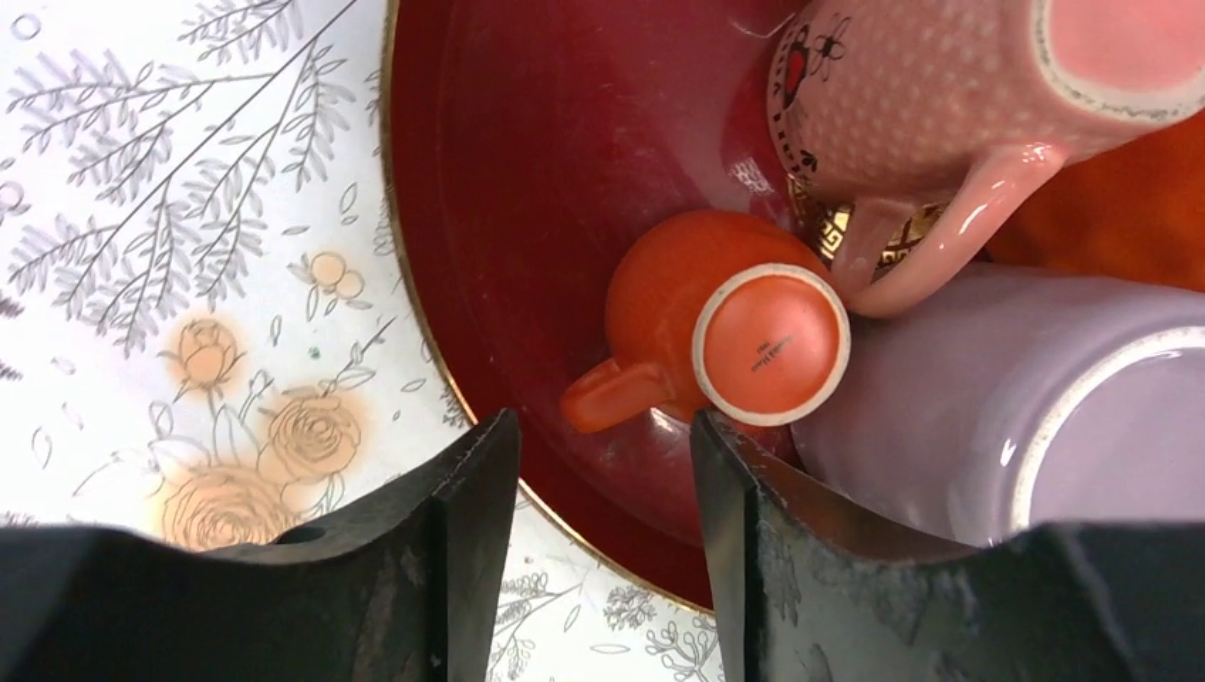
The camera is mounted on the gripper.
1. If the arm was aimed at the pink mug located at 942,98 but stopped at the orange mug located at 725,311, on which side of its target did it miss, right or left?
Left
2. Scanning the photo from top to bottom, do you reach the pink mug located at 942,98 before the orange mug located at 725,311?
Yes
3. Would moving the orange mug located at 725,311 leftward in the camera view bring it horizontally closer to the pink mug located at 942,98?
No
